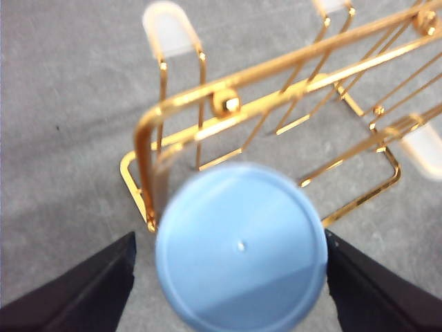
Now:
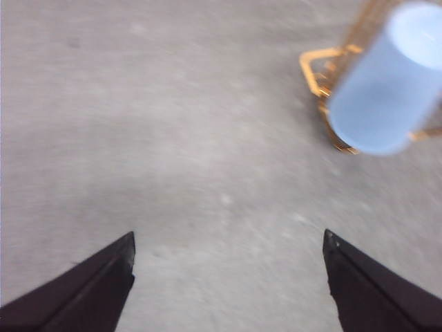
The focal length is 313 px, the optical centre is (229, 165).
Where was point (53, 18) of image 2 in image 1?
out of view
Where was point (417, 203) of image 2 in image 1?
out of view
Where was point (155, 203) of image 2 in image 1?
out of view
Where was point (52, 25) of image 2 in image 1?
out of view
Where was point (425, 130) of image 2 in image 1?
hidden
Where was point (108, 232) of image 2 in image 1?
out of view
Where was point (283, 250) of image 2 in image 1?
out of view
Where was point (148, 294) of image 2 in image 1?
out of view
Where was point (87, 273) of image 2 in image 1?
on the gripper
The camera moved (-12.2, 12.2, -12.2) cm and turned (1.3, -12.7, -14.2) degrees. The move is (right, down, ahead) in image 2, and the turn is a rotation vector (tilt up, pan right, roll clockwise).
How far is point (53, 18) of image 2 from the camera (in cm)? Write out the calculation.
Match in image 1: out of view, so can't triangulate
Depth by eye ≈ 38.6 cm
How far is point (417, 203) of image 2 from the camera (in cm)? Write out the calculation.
Match in image 1: out of view, so can't triangulate
Depth by eye ≈ 34.0 cm
